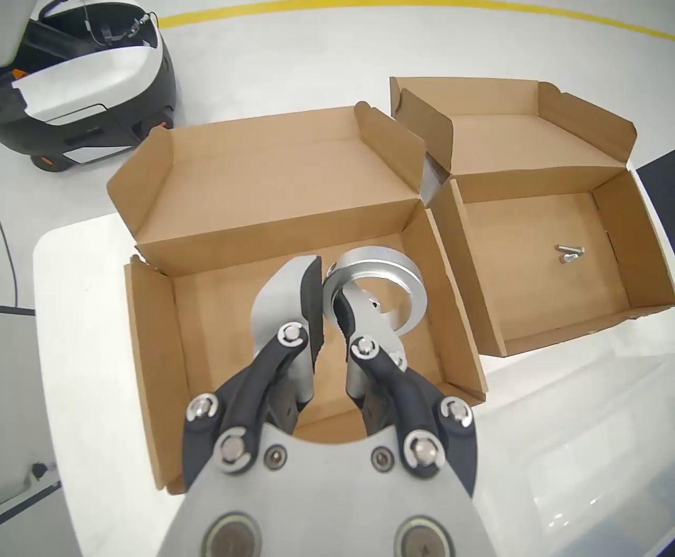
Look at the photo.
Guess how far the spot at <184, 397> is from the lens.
10 inches

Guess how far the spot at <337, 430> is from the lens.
10 inches

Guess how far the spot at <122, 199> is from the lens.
9 inches

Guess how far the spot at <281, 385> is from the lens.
3 inches

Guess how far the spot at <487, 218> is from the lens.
14 inches

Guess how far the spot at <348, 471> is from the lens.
2 inches

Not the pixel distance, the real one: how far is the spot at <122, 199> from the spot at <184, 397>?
8 inches

